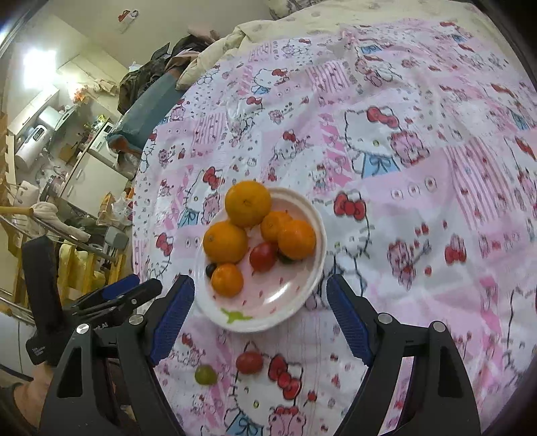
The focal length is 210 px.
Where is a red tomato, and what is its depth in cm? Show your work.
Position in the image: (263, 256)
Edges: (261, 272), (265, 241)
Size in pixels = sqrt((265 - 261)^2 + (272 - 241)^2) = 31 px
Actual size ≈ 4.0 cm
Depth = focal length * actual size / size in pixels = 210 * 4.0 / 31 = 27.1 cm
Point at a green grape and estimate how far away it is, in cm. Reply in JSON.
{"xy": [205, 374], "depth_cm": 21.3}
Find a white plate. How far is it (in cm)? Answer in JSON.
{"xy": [317, 264], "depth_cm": 20.8}
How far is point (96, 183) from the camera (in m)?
1.906
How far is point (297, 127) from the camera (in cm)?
32.4
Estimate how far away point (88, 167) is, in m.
1.814
